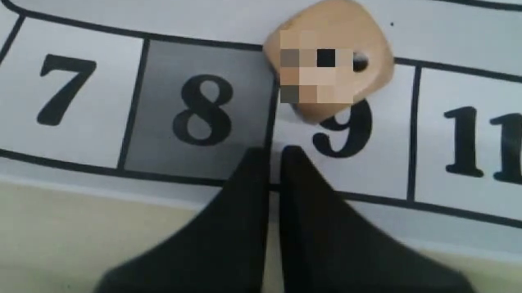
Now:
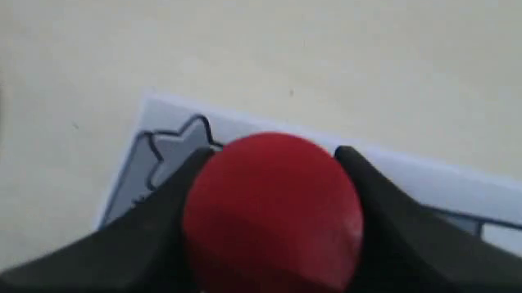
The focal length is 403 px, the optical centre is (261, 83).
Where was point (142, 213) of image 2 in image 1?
on the gripper
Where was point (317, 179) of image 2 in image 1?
moved
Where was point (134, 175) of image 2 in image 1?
out of view
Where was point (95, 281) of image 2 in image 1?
on the gripper
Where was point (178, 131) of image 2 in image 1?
out of view
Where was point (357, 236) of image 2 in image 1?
on the gripper
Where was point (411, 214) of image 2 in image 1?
on the gripper
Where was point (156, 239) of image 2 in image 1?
on the gripper
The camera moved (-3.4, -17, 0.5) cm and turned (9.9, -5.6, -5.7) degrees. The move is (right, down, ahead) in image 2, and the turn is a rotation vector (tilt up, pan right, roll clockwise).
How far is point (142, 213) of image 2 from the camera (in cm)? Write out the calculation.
In image 1: it moves with the camera, so can't triangulate
Depth ≈ 7.8 cm
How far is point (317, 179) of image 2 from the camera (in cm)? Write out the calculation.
In image 1: it moved, so can't triangulate
Depth ≈ 8.3 cm
